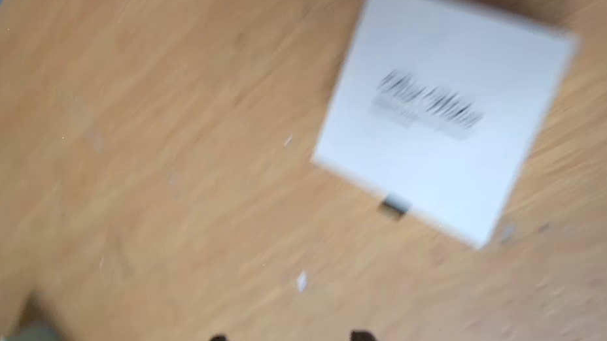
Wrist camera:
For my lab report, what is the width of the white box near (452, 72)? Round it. Maybe 8 cm.
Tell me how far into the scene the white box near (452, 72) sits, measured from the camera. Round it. Depth: 17 cm.
